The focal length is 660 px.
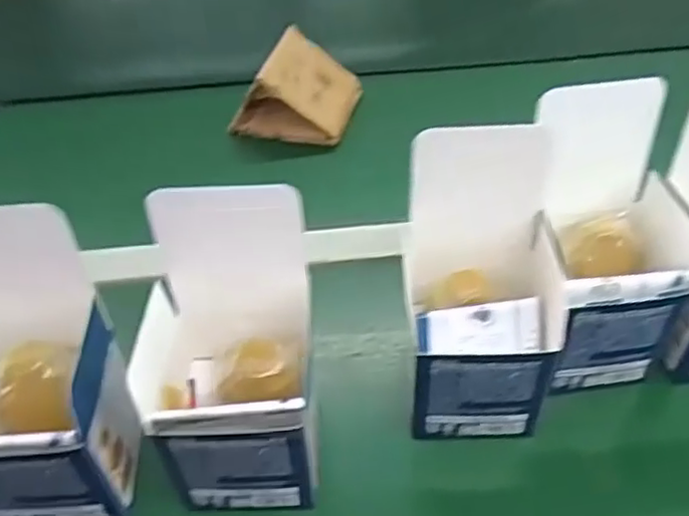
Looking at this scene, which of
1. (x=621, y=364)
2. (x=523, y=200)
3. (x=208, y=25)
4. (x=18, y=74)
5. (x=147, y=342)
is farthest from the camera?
(x=208, y=25)

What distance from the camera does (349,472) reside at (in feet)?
1.482

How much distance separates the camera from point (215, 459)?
359 millimetres

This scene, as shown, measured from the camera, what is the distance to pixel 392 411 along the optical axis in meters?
0.463

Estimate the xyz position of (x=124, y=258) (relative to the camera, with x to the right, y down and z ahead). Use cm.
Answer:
(-12.6, 0.0, 37.9)

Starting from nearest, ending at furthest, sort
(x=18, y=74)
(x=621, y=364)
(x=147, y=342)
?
(x=147, y=342) < (x=621, y=364) < (x=18, y=74)

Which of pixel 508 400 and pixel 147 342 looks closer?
pixel 147 342

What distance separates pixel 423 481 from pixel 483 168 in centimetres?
21.9

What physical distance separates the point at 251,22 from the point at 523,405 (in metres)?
0.671

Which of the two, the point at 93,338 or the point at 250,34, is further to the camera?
the point at 250,34

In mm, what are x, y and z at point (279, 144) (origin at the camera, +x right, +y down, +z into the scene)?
(-67, -118, 682)

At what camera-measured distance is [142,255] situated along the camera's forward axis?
0.385m

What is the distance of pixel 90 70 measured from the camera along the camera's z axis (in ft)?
2.569

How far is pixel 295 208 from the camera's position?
342 millimetres

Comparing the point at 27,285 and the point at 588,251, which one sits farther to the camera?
the point at 588,251

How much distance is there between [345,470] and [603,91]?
0.964 feet

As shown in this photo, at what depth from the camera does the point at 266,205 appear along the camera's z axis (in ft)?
1.119

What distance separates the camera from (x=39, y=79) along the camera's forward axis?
75.0 centimetres

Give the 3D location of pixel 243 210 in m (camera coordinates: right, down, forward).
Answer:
(-0.053, -0.025, 0.347)

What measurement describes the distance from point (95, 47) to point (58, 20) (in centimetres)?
4.7

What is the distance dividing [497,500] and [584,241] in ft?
0.613

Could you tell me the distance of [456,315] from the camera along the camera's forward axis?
15.47 inches

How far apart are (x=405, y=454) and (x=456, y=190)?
18.9 cm
